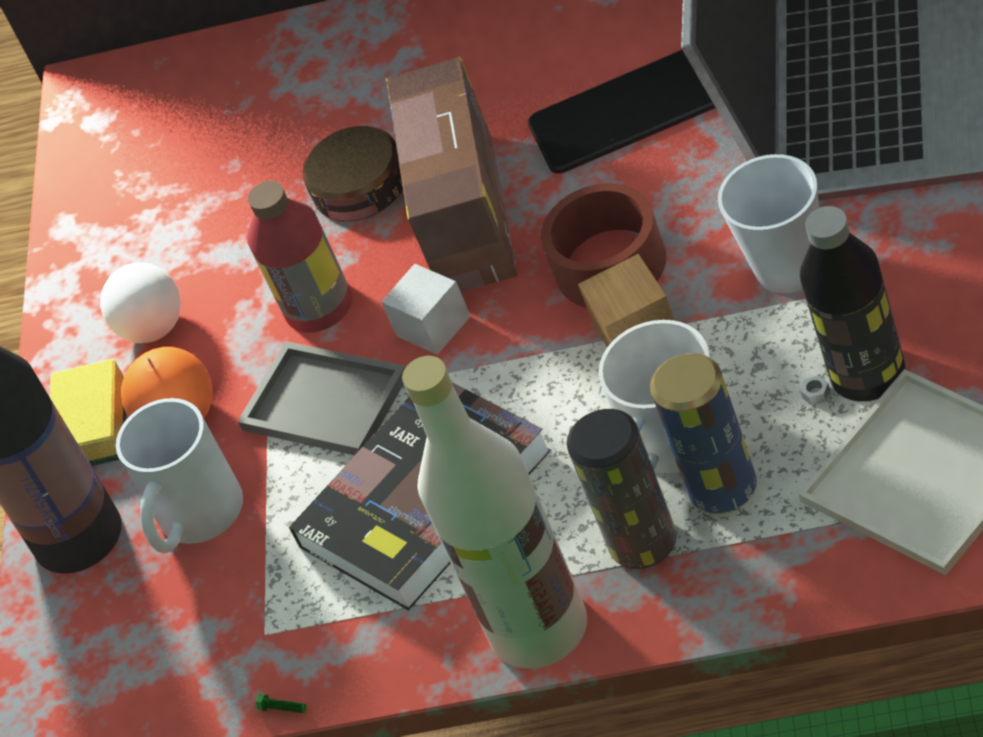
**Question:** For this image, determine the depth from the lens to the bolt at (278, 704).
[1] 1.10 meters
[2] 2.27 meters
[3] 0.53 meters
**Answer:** 2

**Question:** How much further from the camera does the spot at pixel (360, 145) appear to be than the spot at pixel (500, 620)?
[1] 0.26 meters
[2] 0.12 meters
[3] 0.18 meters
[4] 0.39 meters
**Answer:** 4

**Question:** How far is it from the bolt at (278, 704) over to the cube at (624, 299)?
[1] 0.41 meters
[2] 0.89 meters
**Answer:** 1

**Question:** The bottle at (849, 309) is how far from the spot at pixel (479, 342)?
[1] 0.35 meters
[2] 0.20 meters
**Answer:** 1

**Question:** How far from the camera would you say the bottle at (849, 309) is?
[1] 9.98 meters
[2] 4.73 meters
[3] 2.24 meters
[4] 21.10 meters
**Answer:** 3

